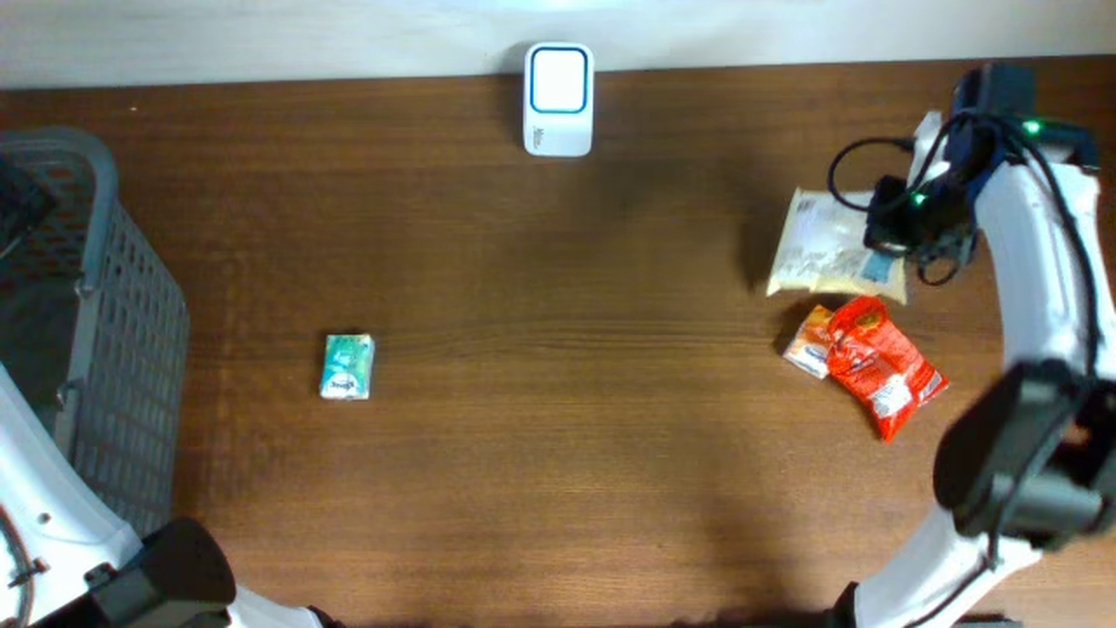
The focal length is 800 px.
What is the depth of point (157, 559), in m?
0.42
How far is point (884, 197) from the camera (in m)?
0.76
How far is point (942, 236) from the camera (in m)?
0.72
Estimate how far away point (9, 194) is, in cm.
56.8
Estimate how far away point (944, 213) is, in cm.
69.3
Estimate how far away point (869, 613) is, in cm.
66.4
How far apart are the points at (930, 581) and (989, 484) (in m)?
0.13
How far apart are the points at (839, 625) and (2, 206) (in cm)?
73.6
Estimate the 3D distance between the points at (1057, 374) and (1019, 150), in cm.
19.3
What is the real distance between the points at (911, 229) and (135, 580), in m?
0.68
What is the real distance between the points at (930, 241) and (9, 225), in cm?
75.0
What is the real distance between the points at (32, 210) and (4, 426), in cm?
24.9
